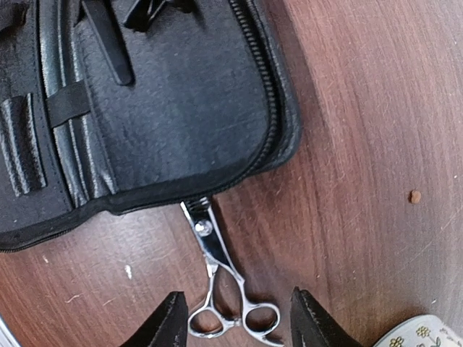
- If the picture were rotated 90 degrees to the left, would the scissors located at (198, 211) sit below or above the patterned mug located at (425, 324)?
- below
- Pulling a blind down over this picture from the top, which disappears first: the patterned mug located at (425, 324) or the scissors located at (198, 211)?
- the scissors
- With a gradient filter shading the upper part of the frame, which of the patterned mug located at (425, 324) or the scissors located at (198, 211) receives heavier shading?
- the scissors
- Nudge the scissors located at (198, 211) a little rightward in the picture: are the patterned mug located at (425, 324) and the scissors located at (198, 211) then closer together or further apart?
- closer together
